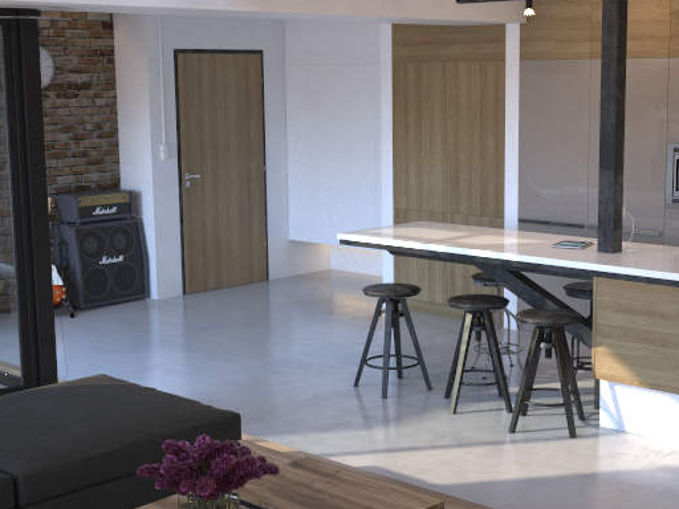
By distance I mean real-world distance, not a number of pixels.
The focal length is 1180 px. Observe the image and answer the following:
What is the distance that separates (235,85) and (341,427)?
4909mm

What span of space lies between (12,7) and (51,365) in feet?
6.23

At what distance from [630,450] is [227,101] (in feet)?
18.8

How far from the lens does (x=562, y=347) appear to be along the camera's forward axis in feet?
20.3

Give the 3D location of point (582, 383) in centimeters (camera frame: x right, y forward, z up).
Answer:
(150, 721, -80)

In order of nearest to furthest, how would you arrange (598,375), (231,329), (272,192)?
(598,375) < (231,329) < (272,192)

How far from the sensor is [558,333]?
6.19 m

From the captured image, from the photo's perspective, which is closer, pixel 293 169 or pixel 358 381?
pixel 358 381

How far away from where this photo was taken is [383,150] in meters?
9.48

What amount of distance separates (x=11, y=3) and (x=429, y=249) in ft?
8.83

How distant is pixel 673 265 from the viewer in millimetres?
6027

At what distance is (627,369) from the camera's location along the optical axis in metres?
6.07

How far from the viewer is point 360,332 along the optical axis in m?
8.78

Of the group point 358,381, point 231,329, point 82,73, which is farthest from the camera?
point 82,73

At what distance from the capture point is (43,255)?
635 cm

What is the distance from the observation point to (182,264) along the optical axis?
1034 cm

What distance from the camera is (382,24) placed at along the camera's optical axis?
933 cm

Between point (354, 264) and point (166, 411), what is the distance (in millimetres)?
6766

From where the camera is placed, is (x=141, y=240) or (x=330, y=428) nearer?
(x=330, y=428)

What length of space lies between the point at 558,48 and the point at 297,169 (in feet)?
11.4

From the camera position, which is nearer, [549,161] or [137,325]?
[549,161]

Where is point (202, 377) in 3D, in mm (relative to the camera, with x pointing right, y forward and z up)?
(-874, 7542, -784)

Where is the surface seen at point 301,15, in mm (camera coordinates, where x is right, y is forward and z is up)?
(-223, 7044, 1427)
